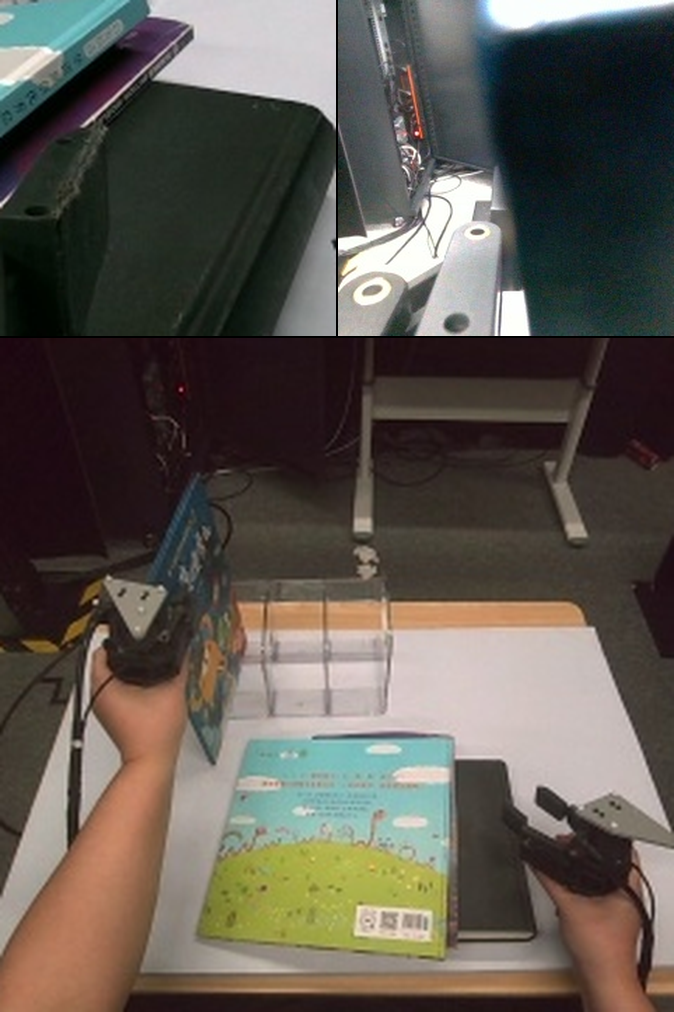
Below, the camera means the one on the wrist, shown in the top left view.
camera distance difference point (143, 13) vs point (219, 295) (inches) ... 2.6
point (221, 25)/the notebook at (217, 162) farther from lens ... point (221, 25)
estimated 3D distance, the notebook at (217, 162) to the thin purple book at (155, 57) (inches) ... 2.3
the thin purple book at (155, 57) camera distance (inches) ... 7.9
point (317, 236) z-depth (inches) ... 7.3
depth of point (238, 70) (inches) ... 10.6
